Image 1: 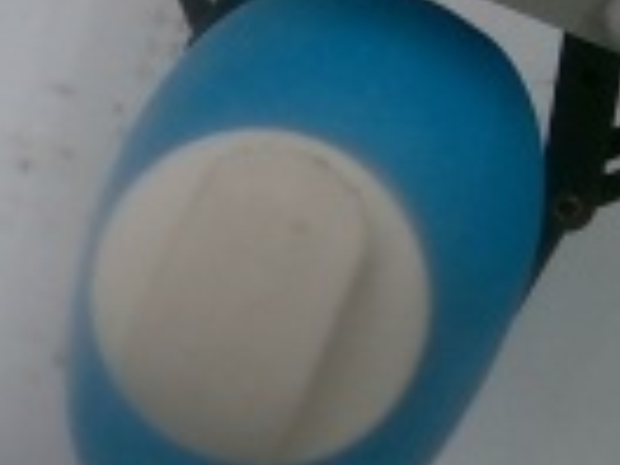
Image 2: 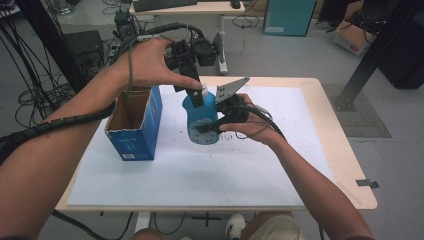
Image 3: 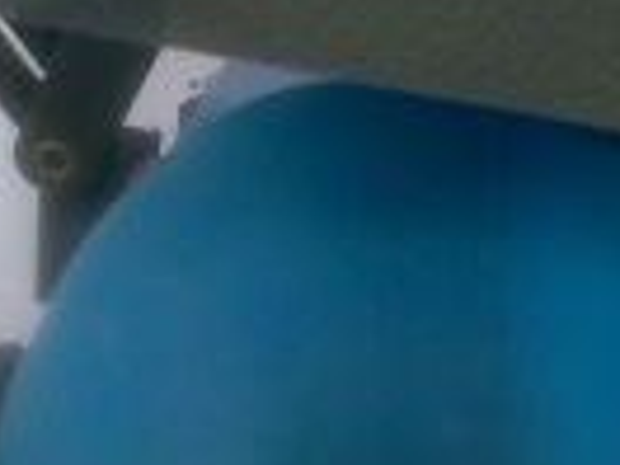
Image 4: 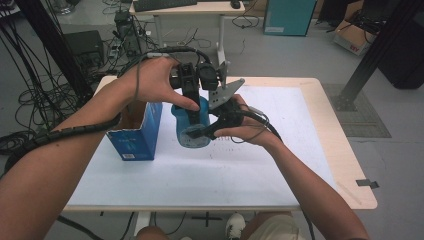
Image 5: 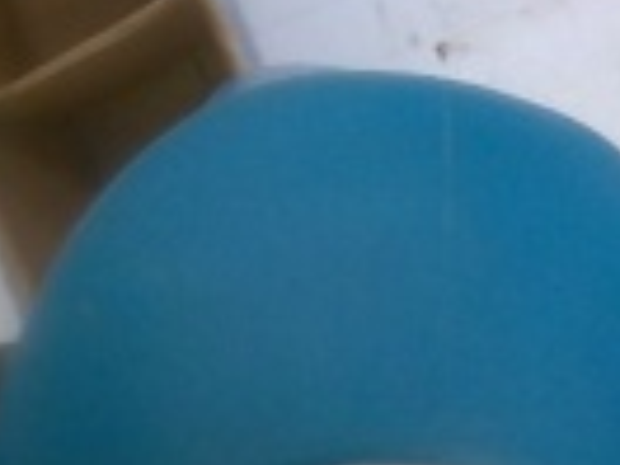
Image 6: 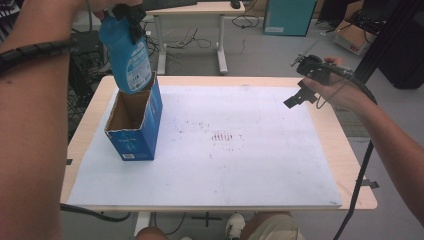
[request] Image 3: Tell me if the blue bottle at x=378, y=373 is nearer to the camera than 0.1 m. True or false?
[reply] true
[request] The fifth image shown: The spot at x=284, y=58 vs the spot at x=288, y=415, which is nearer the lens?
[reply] the spot at x=288, y=415
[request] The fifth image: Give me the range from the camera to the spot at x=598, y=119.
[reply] 0.493 m
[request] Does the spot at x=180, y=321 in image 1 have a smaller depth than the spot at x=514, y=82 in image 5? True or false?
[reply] true
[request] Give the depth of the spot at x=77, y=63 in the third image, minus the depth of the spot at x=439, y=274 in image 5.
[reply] 0.035 m
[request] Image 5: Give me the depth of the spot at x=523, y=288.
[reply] 0.082 m
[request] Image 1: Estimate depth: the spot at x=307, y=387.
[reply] 0.098 m
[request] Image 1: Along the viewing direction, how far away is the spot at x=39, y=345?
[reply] 0.394 m
